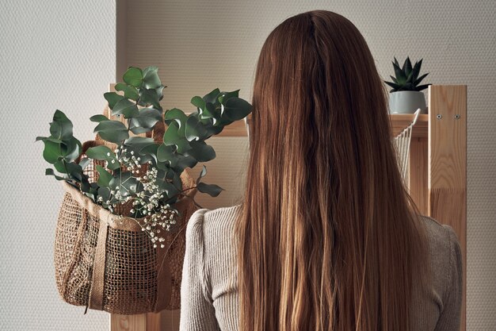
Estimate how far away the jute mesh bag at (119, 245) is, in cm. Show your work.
Edges: (185, 172), (66, 301)
Actual size ~ 34.6 cm
Size in the image = sqrt((185 - 66)**2 + (301 - 172)**2) = 176 px
Focal length ~ 590 px
Distance from the camera = focal length * actual size / size in the image = 590 * 34.6 / 176 = 116.0 cm
